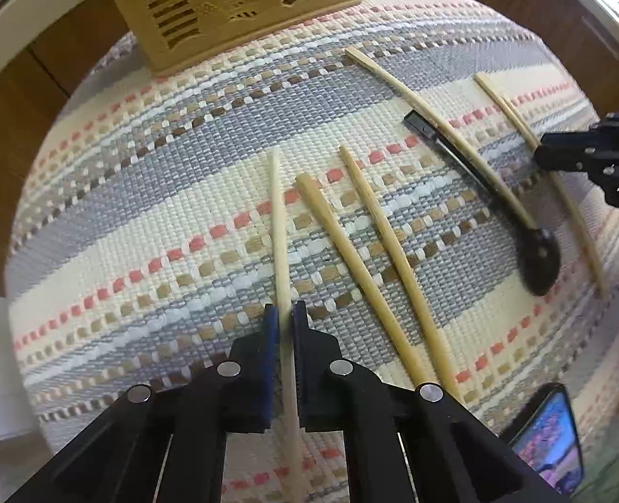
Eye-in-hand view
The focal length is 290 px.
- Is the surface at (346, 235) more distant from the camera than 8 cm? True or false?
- True.
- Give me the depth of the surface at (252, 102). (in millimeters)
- It's roughly 151 mm from the lens.
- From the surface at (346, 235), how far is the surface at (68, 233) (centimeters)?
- 16.7 cm
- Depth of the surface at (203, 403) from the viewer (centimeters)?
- Roughly 6.0 cm.
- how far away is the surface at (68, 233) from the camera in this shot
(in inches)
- It's roughly 5.3 in from the lens.
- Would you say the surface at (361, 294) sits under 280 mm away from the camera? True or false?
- True.
